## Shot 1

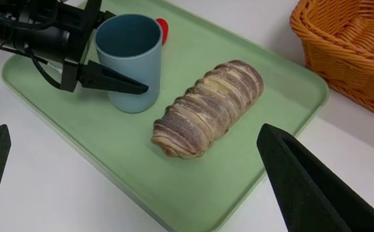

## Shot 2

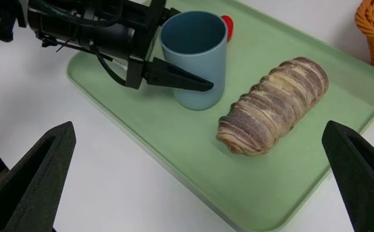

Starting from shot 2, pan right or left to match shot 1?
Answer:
right
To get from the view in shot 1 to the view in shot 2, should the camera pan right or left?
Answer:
left
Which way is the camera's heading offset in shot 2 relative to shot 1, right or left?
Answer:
left
